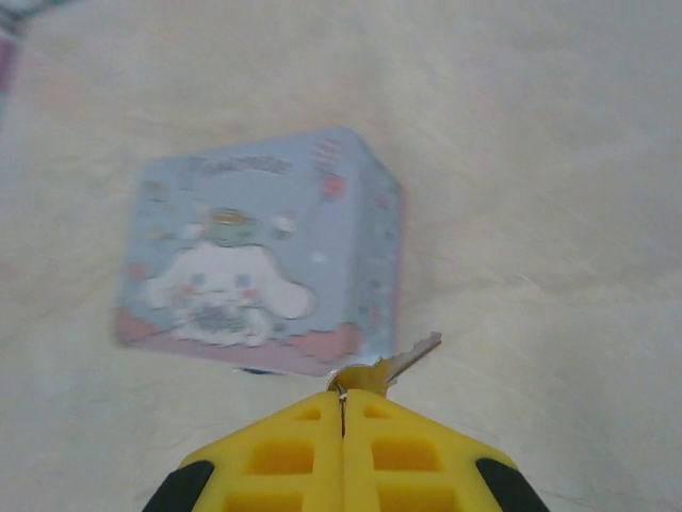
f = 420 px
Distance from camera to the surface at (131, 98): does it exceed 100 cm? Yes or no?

No.

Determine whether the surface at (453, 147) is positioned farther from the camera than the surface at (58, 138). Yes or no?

No.

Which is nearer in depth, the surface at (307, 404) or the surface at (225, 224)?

surface at (307, 404)

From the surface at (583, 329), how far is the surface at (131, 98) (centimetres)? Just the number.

46.8

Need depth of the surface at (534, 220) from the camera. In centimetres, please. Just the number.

24.0

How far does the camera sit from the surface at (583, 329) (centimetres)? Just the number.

21.8

